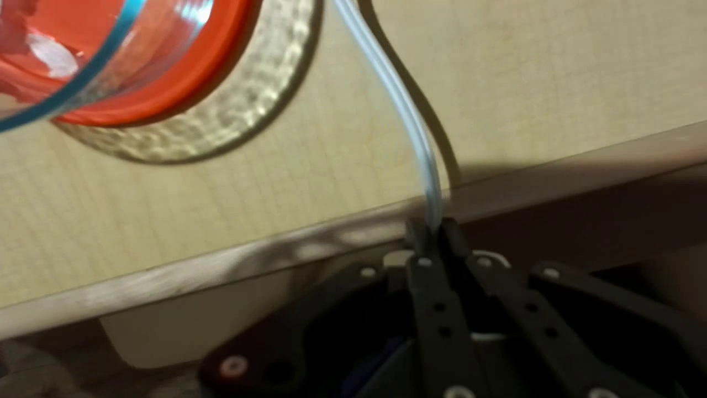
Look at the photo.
What's the depth to the spot at pixel 148,297, in centimetres?
Roughly 21.9 cm.

What's the depth to the spot at pixel 609,58, in centimetres?
Roughly 19.2 cm.

What's the depth to the spot at pixel 131,204, in centimetres?
Roughly 20.1 cm.

What's the depth to the spot at pixel 561,89, in centimetres?
Roughly 19.3 cm.

